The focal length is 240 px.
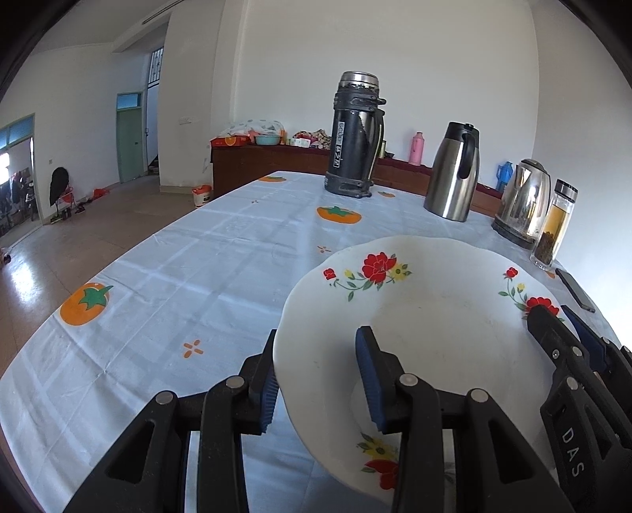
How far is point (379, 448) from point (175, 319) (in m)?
0.20

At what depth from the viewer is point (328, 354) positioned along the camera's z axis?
111 mm

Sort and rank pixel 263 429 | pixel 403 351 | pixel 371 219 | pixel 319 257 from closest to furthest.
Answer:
pixel 263 429
pixel 403 351
pixel 319 257
pixel 371 219

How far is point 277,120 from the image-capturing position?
236.4cm

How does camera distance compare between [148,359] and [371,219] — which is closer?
[148,359]

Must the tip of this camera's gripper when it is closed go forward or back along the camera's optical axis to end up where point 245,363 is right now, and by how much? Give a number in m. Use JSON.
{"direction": "back", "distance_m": 0.040}

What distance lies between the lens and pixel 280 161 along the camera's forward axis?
2181 mm

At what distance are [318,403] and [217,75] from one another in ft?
11.47

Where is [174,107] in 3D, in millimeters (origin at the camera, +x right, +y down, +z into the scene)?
(-2099, -2403, 2467)

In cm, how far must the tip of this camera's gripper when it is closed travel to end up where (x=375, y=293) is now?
4.6

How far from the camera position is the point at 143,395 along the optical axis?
12.6 cm

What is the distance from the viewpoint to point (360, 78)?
431 mm

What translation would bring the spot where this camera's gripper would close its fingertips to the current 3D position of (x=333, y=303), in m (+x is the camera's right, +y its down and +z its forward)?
(0.009, -0.017, 0.004)

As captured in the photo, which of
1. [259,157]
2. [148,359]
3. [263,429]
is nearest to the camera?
[263,429]

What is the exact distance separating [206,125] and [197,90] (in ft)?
1.92

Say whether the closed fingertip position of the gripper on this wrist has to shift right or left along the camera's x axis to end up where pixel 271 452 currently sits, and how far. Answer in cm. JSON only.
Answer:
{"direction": "left", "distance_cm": 2.8}

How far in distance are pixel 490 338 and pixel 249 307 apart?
0.669 ft

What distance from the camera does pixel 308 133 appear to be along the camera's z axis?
7.560 feet

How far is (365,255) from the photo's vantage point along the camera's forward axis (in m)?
0.16

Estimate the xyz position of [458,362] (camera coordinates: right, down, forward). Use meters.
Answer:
(0.085, 0.055, 0.123)

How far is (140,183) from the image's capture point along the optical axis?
3.81 meters

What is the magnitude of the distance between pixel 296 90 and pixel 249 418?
9.559ft

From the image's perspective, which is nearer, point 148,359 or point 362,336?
point 362,336

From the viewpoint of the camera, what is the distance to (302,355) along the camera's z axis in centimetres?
10.0

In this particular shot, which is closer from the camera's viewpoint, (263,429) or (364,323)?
(263,429)

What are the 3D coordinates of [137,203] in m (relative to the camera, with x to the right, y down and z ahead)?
(-2.682, -1.011, 2.755)

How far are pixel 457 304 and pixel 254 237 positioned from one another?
28.2 centimetres
